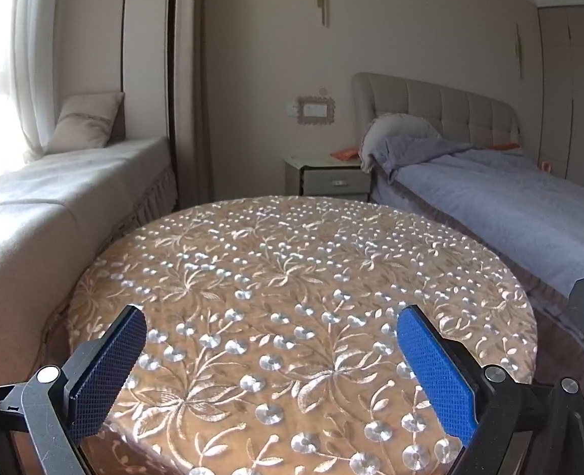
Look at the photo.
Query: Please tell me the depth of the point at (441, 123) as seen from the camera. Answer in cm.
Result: 214.6 centimetres
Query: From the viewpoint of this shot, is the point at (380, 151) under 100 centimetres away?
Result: no
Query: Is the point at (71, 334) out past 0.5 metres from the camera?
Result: no
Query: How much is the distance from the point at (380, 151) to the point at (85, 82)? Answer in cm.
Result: 177.2 centimetres
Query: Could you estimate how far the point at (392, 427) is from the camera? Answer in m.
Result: 0.225 metres
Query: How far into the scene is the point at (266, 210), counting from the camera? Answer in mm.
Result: 742 millimetres
